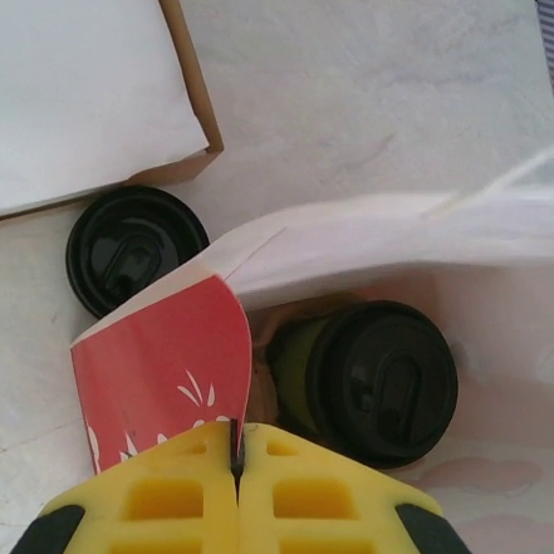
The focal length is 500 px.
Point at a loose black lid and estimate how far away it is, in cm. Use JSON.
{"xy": [132, 249], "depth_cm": 31.5}
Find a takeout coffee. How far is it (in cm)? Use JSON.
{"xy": [387, 383], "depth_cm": 24.6}
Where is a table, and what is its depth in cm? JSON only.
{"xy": [367, 88], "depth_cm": 43.9}
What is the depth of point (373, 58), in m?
0.45
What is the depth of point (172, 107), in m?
0.31
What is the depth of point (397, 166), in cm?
44.0
